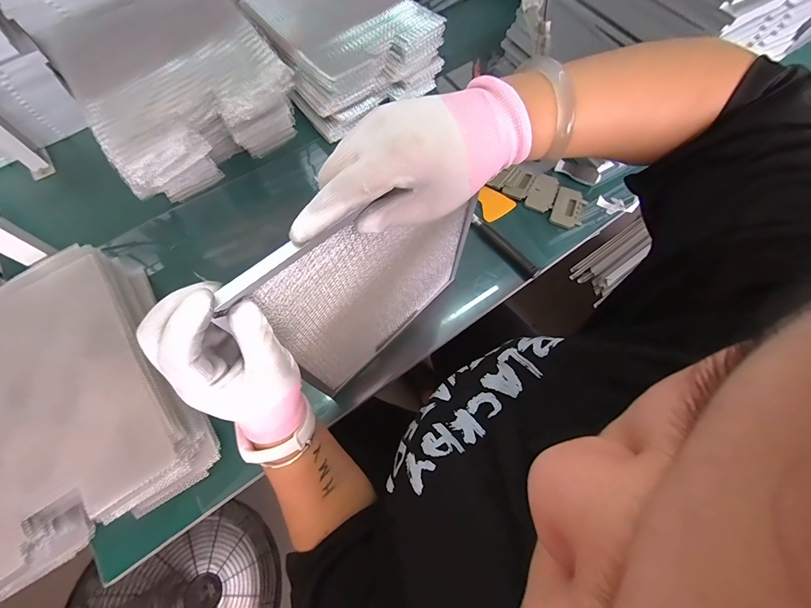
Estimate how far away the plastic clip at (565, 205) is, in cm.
66.7
